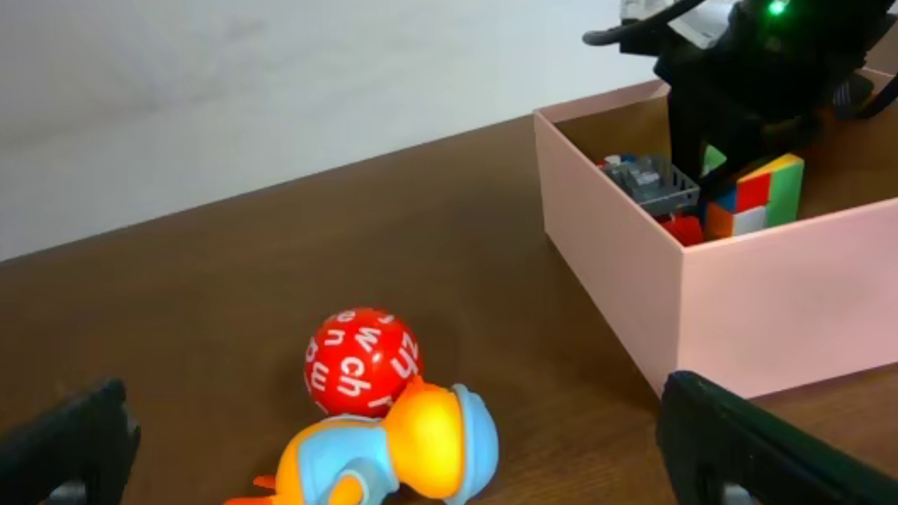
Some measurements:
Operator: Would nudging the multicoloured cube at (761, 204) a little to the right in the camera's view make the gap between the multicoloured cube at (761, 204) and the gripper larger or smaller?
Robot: Larger.
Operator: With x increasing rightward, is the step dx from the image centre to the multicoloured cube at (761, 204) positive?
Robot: Yes.
